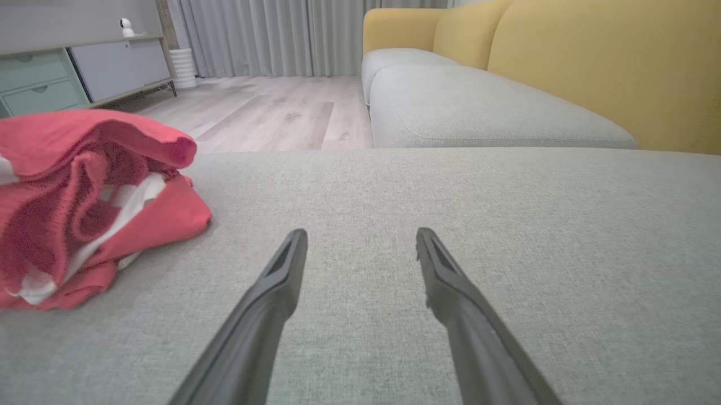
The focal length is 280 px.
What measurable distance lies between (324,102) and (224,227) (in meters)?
2.22

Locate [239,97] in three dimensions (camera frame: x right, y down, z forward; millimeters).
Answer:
(-1079, -1053, 2418)

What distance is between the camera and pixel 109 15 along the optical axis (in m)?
2.05

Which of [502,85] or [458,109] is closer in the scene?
[458,109]

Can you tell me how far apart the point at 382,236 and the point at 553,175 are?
9.05 inches

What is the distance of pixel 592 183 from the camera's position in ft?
0.97

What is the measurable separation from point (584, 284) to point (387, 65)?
1.57m

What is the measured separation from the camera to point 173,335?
16.4cm

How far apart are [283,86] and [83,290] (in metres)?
3.00

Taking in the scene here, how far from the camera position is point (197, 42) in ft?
10.33

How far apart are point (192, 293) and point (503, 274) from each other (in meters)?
0.22

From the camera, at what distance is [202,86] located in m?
2.87

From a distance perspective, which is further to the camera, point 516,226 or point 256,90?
point 256,90

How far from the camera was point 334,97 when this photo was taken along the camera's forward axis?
7.809 feet

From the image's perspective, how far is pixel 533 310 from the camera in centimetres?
17.2

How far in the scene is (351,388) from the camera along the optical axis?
0.14m

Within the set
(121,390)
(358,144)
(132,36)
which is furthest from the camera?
(132,36)

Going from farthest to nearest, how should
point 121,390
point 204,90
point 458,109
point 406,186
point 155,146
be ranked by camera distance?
point 204,90, point 458,109, point 406,186, point 155,146, point 121,390

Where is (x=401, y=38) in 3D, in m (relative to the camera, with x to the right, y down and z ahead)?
(0.354, -1.574, 2.415)

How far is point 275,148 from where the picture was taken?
1.40 m

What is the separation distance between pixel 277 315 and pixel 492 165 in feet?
1.10

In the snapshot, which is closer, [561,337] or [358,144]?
[561,337]

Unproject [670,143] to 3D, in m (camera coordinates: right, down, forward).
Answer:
(0.680, -0.160, 0.571)
